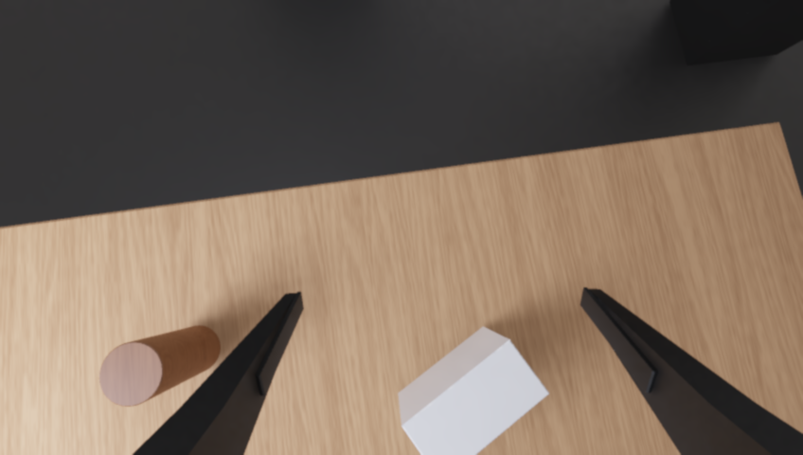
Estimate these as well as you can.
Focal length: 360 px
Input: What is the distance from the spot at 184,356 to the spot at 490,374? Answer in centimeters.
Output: 18.9
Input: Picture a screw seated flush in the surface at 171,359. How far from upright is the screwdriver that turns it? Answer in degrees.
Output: 90
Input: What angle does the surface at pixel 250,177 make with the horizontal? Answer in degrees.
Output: 0
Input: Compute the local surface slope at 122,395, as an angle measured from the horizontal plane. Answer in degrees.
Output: 0
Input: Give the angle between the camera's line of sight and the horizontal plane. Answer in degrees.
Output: 82
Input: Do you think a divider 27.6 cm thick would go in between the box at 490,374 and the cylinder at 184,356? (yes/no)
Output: no
